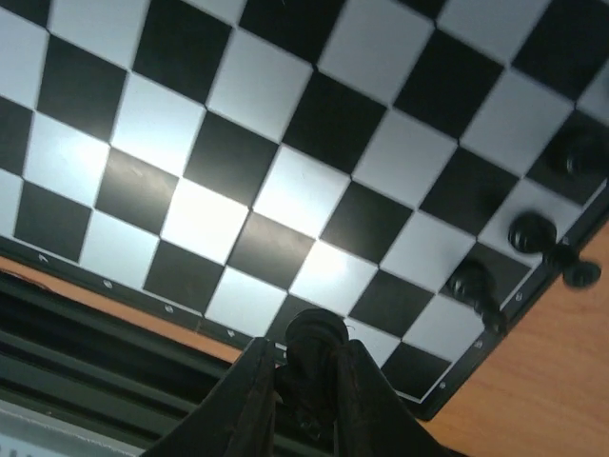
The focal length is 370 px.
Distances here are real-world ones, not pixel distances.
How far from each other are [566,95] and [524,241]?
0.190ft

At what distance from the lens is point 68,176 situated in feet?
0.525

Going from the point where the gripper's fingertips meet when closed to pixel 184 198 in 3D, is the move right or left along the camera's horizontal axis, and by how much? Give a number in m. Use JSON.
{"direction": "left", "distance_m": 0.054}

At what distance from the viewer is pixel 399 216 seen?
6.35 inches

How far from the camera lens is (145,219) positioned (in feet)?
0.546

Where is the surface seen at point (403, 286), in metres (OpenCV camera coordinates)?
(0.046, 0.027, 0.175)

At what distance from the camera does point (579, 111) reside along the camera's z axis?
0.142 meters

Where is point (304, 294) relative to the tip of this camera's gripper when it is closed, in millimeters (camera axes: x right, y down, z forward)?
(-2, -2, 84)

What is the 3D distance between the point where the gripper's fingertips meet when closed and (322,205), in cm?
7.9

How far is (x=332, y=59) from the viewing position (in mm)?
138

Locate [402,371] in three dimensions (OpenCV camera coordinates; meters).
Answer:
(0.052, 0.076, 0.197)

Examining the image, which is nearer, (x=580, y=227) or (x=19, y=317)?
(x=580, y=227)

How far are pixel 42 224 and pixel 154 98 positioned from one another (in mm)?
82

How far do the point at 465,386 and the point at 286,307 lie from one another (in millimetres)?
125

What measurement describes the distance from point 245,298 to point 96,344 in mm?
112

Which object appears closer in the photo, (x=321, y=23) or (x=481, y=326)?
(x=321, y=23)

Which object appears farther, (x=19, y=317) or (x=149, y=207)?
(x=19, y=317)

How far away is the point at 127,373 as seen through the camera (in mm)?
229

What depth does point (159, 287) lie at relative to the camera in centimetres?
18.0

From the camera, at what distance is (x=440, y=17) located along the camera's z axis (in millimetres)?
131

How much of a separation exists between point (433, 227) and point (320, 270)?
54 mm

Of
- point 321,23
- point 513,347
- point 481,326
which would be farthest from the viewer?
point 513,347

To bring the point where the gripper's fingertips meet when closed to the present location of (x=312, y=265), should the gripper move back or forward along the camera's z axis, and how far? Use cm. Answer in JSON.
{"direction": "forward", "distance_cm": 7.7}

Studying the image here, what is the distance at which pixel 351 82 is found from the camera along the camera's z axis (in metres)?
0.141

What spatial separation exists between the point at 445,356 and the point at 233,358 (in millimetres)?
117

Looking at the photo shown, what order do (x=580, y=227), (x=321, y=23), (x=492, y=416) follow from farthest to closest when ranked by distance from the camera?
(x=492, y=416)
(x=580, y=227)
(x=321, y=23)

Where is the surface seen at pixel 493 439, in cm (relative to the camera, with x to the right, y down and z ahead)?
(12.2, 13.7, 23.9)
